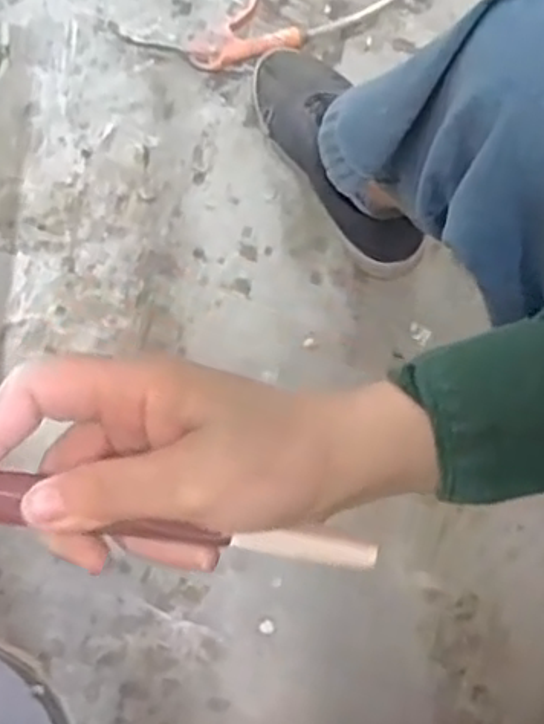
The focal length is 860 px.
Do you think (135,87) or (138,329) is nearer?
(138,329)

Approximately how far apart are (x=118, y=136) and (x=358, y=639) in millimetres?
544

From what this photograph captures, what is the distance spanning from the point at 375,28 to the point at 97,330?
0.448 metres

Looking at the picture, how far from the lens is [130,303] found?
2.711 ft

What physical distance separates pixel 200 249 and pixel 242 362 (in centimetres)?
12.4

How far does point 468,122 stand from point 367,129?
95mm

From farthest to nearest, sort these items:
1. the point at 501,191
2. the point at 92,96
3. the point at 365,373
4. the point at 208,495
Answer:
the point at 92,96
the point at 365,373
the point at 501,191
the point at 208,495

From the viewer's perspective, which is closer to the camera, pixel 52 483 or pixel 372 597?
pixel 52 483

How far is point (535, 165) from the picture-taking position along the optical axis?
15.73 inches

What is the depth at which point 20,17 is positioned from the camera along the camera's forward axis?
94.5 centimetres

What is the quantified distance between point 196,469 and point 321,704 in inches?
19.07

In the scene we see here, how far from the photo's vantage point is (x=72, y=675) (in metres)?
0.707

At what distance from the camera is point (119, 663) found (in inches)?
28.04

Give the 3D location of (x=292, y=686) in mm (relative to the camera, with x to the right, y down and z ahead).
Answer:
(17, 262, 709)

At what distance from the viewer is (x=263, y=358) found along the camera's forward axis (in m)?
0.805

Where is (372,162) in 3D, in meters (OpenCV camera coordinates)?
(0.064, -0.127, 0.544)

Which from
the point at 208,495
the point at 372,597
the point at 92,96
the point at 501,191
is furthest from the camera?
the point at 92,96

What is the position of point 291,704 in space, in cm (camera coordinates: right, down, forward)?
(1.6, 27.6, 70.6)

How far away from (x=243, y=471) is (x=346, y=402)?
44 millimetres

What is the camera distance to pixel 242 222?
846 mm

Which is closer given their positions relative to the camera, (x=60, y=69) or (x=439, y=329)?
(x=439, y=329)

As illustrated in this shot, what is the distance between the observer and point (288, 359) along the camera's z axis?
0.807 m

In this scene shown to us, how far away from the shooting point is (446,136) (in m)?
0.452
